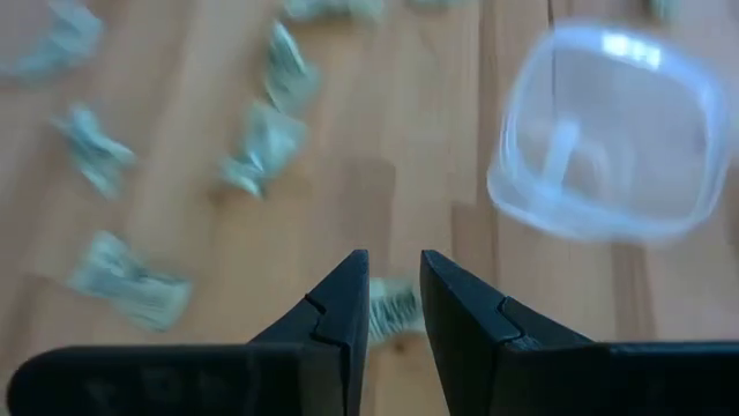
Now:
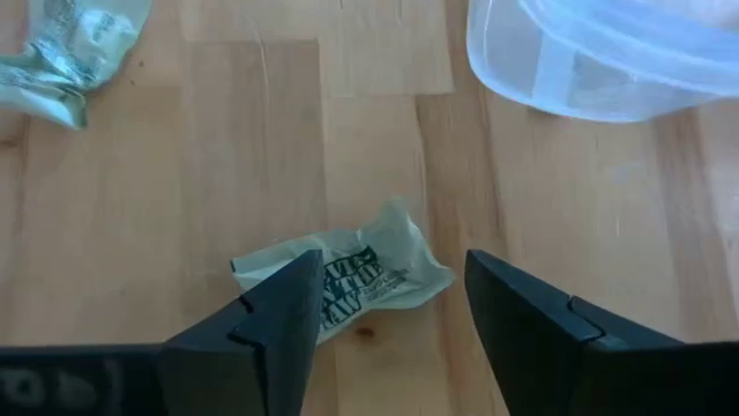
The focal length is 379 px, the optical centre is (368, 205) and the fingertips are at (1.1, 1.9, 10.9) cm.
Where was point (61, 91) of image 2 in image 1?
[255, 176]
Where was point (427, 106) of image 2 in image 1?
[459, 211]
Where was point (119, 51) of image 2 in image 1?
[285, 157]
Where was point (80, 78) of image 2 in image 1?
[264, 170]
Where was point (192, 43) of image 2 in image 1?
[324, 157]
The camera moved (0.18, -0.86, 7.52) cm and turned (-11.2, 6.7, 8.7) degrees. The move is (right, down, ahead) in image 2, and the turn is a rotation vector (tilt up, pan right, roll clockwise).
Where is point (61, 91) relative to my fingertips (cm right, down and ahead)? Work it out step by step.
In image 1: (255, 176)
Lens distortion: small
Without the rotation = (255, 176) rotated by (11.2, -6.7, -8.7) degrees = (191, 119)
Parallax in x = 191 − 61 = 130 px
Pixels from centre = 191 − 368 = -177 px
Depth = (focal length × move right − pixels from centre × move ahead) ÷ parallax = (379 × 0.18 − (-177) × 7.52) ÷ 130 = (68.22 − (-1331.04)) ÷ 130 = 1399.26 ÷ 130 = 10.8 cm
Right of the camera ≈ -8.9 cm
Down from the camera ≈ -3.3 cm
From the fingertips = (right, down, depth) − fingertips = (-8.9, -3.3, 10.8) − (1.1, 1.9, 10.9) = (-10.0, -5.2, -0.1) cm
Between the fingers? no
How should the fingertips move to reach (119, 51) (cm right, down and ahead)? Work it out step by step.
In image 1: (285, 157)
Lens distortion: small
Without the rotation = (285, 157) rotated by (11.2, -6.7, -8.7) degrees = (220, 94)
Parallax in x = 220 − 119 = 101 px
Pixels from centre = 220 − 368 = -148 px
Depth = (focal length × move right − pixels from centre × move ahead) ÷ parallax = (379 × 0.18 − (-148) × 7.52) ÷ 101 = (68.22 − (-1112.96)) ÷ 101 = 1181.18 ÷ 101 = 11.7 cm
Right of the camera = (x − centre x) × depth ÷ focal length = (119 − 368) × 11.7 ÷ 379 = -7.7 cm
Down from the camera = (y − centre y) × depth ÷ focal length = (51 − 205) × 11.7 ÷ 379 = -4.8 cm
From the fingertips = (right, down, depth) − fingertips = (-7.7, -4.8, 11.7) − (1.1, 1.9, 10.9) = (-8.8, -6.7, 0.8) cm
Between the fingers? no
